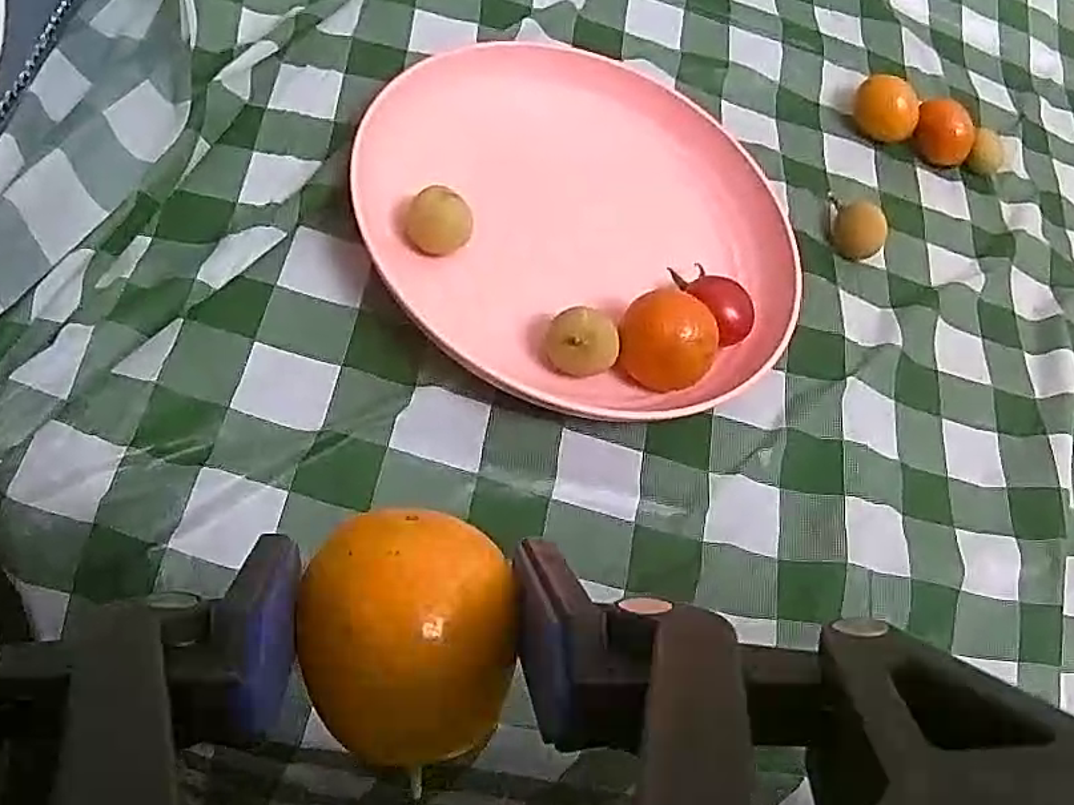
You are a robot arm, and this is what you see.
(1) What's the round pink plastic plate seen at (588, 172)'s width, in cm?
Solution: I'd say 19.5 cm.
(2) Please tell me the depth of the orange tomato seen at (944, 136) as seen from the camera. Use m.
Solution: Depth: 0.490 m.
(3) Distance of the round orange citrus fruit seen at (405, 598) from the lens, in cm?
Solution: It's 12.4 cm away.
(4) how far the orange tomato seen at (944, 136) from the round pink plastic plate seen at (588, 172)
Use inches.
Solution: Just about 9.0 in.
